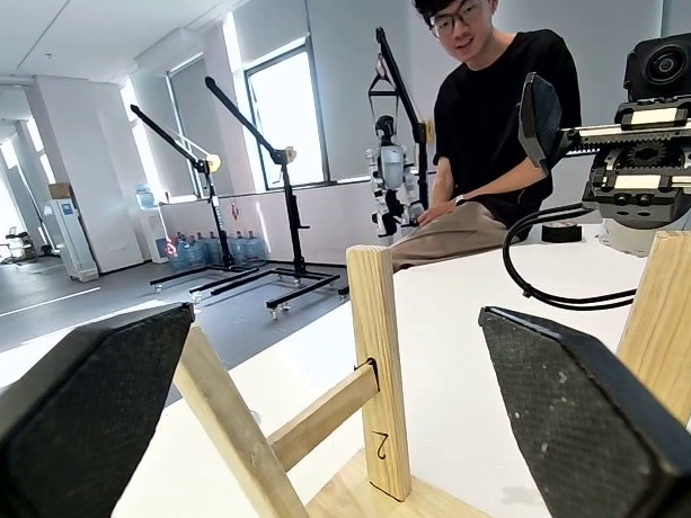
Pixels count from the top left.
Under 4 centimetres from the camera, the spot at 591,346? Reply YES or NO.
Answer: NO.
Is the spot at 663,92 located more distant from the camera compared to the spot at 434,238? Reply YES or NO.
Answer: NO.
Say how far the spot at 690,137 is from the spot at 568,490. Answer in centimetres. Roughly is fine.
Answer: 24
